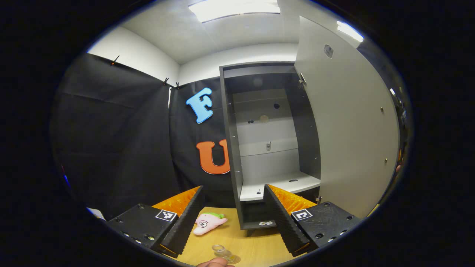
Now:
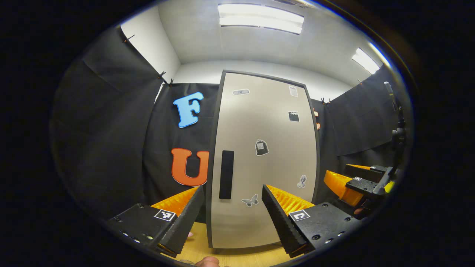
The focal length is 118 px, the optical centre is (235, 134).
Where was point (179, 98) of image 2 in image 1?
[189, 97]
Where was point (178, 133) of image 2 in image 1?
[198, 128]
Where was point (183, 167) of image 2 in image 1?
[209, 158]
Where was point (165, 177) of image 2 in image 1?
[196, 170]
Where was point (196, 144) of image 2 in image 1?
[217, 134]
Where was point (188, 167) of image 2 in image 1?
[214, 157]
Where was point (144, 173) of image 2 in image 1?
[176, 171]
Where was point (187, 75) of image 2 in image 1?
[190, 74]
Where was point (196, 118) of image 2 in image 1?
[211, 112]
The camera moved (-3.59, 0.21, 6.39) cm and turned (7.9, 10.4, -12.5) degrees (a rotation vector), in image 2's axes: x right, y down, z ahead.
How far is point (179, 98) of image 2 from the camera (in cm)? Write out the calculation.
Same point in image 1: (189, 97)
Lens distortion: too large to triangulate
Estimated depth ≈ 90.0 cm
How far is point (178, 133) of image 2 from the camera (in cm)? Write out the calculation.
Same point in image 1: (198, 128)
Lens distortion: too large to triangulate
Estimated depth ≈ 79.4 cm
